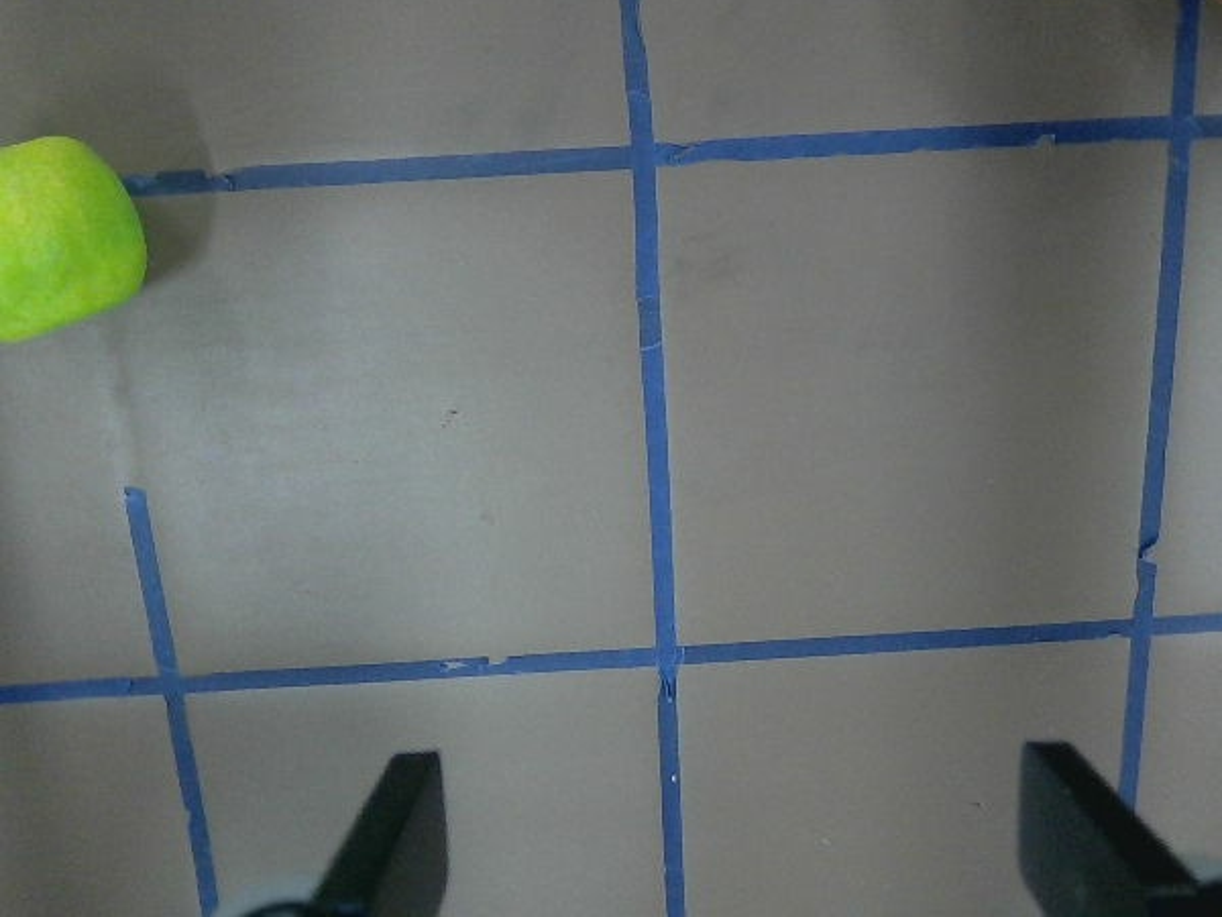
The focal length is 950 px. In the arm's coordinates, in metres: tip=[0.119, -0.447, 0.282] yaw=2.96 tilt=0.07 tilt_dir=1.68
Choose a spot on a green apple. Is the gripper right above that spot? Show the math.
Green apple: pixel (70, 223)
Spot straight below the gripper: (671, 446)
Gap right in the image ≈ -0.225 m
Gap up in the image ≈ 0.104 m
Image right, in the arm's axes = (cos(yaw), sin(yaw)) = (cos(2.96), sin(2.96)) = (-0.984, 0.181)
Image up, in the arm's axes = (-sin(yaw), cos(yaw)) = (-0.181, -0.984)
Move = gap right * image right + gap up * image up = -0.225 * (-0.984, 0.181) + 0.104 * (-0.181, -0.984) = (0.203, -0.143) m
New position = tip + move = (0.119, -0.447) + (0.203, -0.143) = (0.322, -0.590) m
Length of the move = sqrt(0.203^2 + (-0.143)^2) = 0.248 m
Lined up (within 0.02 m)? 0.248 >= 0.02, so no
